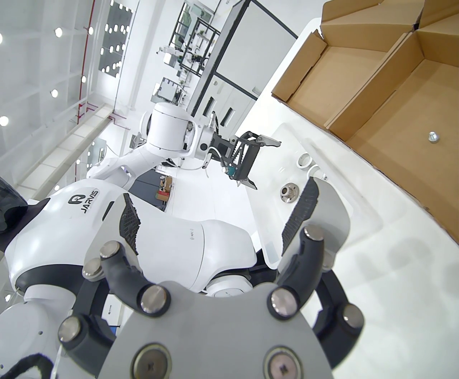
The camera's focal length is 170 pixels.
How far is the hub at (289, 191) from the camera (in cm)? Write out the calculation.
Actual size ≈ 5.4 cm
Edges: (289, 183), (289, 203)
Apparent size = 203 − 183 = 20 px
Depth = focal length × actual size ÷ apparent size = 170 × 5.4 ÷ 20 = 45.9 cm
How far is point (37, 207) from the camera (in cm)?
40.1
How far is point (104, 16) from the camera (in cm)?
411.8
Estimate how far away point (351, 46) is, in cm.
41.5
